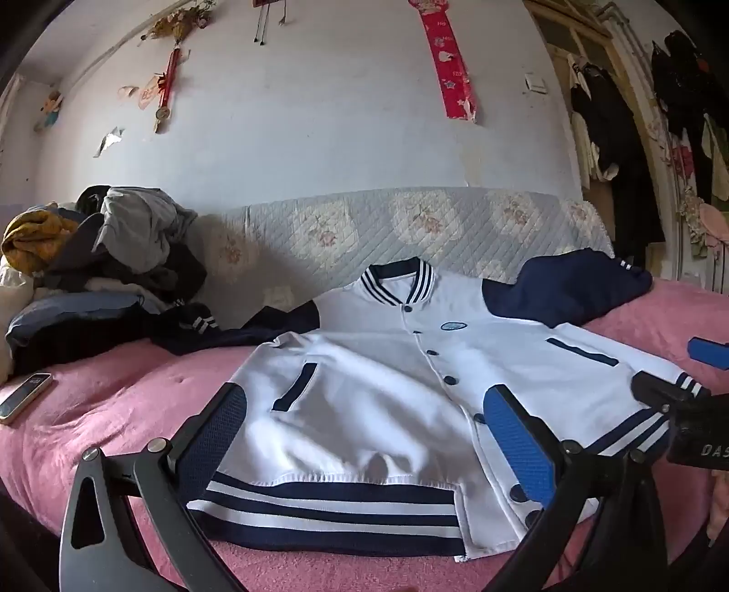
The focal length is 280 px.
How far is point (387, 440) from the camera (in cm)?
22.2
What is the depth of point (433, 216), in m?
0.751
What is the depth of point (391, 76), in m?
0.747
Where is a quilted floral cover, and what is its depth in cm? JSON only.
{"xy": [279, 253], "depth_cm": 77.5}
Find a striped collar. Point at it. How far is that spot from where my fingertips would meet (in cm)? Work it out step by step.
Where the fingertips would meet: pixel (362, 377), depth ≈ 13.1 cm
Striped collar: pixel (423, 272), depth ≈ 73.1 cm
Ahead = object depth − fingertip depth = 73.1 − 13.1 = 60.0 cm
Right of the fingertips ≈ 16.2 cm
Down from the fingertips ≈ -11.9 cm
Distance = √(ahead² + right² + down²) = √(60.0² + 16.2² + (-11.9)²) = 63.3 cm
